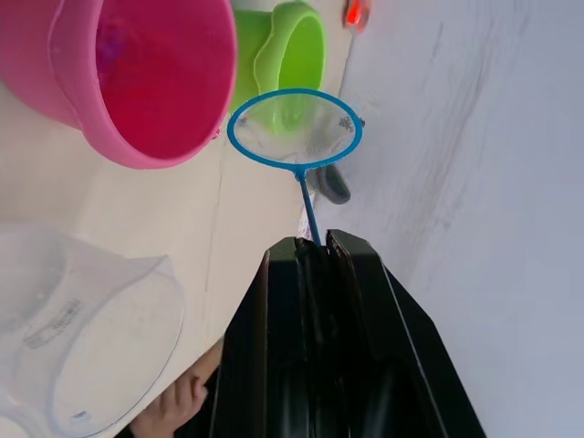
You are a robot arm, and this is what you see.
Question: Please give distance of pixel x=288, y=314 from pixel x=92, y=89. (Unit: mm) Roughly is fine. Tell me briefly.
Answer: Taking depth into account, pixel x=288, y=314 and pixel x=92, y=89 are 135 mm apart.

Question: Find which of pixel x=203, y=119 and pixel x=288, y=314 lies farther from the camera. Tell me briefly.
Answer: For pixel x=203, y=119 versus pixel x=288, y=314, the deeper object is pixel x=203, y=119.

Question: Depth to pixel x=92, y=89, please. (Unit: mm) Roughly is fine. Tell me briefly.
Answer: From the viewpoint of this photo, pixel x=92, y=89 is 145 mm away.

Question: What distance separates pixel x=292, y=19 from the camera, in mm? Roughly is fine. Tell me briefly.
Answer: The z-distance from the camera to pixel x=292, y=19 is 290 mm.

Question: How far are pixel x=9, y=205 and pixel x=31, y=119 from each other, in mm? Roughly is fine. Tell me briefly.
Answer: Going straight from pixel x=9, y=205 to pixel x=31, y=119 covers 56 mm.

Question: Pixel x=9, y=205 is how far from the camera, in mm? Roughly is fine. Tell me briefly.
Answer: The camera is separated from pixel x=9, y=205 by 219 mm.

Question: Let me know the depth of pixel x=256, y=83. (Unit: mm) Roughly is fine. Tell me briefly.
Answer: Measured from the camera, pixel x=256, y=83 is 303 mm away.

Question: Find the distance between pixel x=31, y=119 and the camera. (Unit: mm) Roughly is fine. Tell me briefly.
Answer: The range from the camera to pixel x=31, y=119 is 210 mm.

